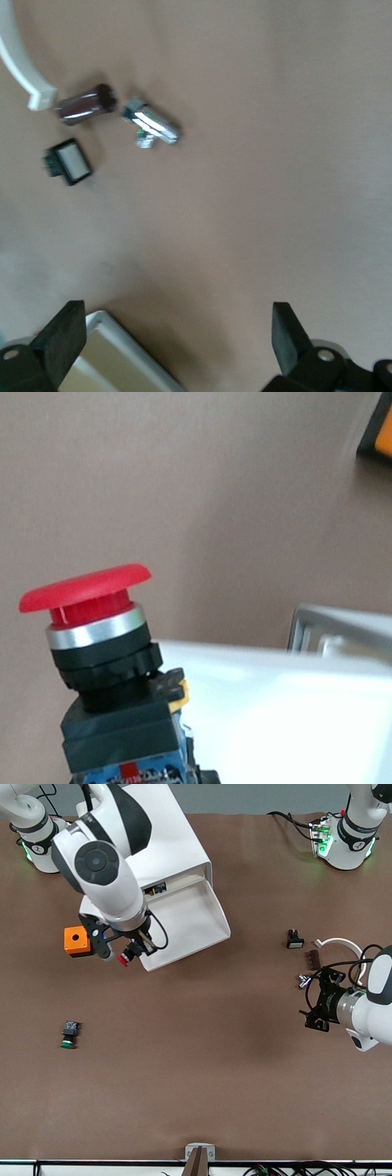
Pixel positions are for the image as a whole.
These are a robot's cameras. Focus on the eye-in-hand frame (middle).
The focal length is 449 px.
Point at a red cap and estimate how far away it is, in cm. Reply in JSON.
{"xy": [87, 593], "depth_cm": 12.2}
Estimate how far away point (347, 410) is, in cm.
37.0
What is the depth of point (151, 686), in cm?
13.5
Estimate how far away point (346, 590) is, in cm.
40.3
